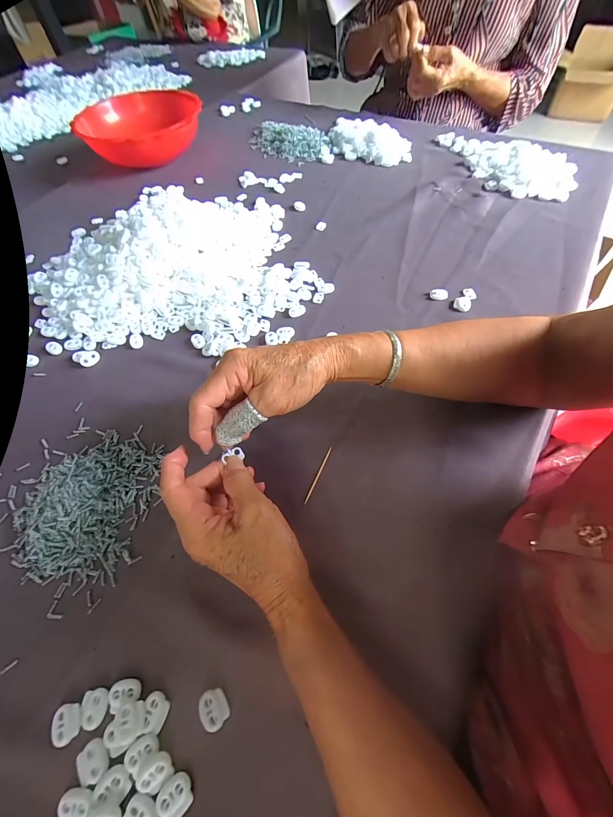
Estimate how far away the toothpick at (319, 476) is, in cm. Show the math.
Opposite edges: (331, 447), (304, 505)
Real size ≈ 6.2 cm
Apparent size = √((331 − 304)² + (505 − 447)²) = 64 px
Focal length ≈ 320 px
Depth = focal length × real size / apparent size = 320 × 6.2 / 64 = 31.0 cm
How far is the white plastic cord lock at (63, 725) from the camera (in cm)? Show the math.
Opposite edges: (65, 703), (65, 746)
Real size ≈ 3.0 cm
Apparent size = 746 − 703 = 43 px
Depth = focal length × real size / apparent size = 320 × 3.0 / 43 = 22.3 cm
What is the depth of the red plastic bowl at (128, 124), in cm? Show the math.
Opposite edges: (71, 129), (197, 129)
Real size ≈ 25.3 cm
Apparent size = 197 − 71 = 126 px
Depth = focal length × real size / apparent size = 320 × 25.3 / 126 = 64.3 cm
